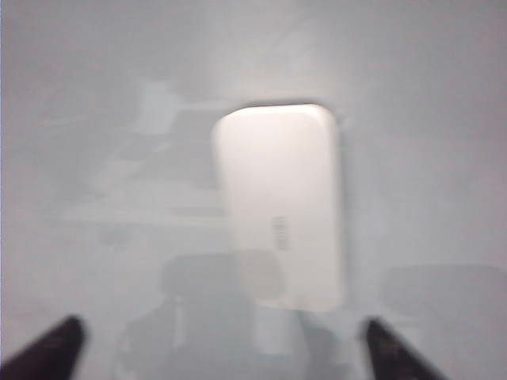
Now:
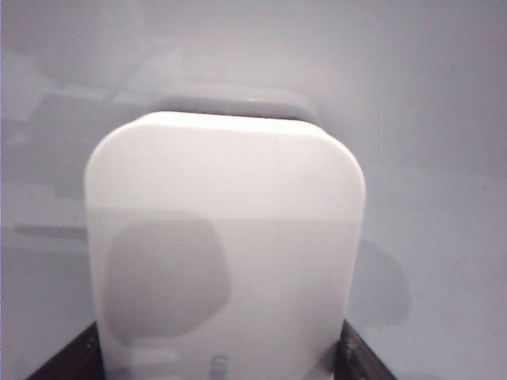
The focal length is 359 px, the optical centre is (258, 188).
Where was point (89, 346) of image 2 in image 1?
on the gripper
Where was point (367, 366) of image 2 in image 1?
on the gripper
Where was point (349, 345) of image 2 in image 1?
on the gripper
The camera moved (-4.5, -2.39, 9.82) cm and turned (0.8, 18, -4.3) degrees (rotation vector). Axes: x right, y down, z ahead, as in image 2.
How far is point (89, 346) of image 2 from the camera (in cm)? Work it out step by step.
Match in image 1: it moves with the camera, so can't triangulate
Depth ≈ 8.4 cm
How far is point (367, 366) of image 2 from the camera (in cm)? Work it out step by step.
Match in image 1: it moves with the camera, so can't triangulate
Depth ≈ 7.9 cm
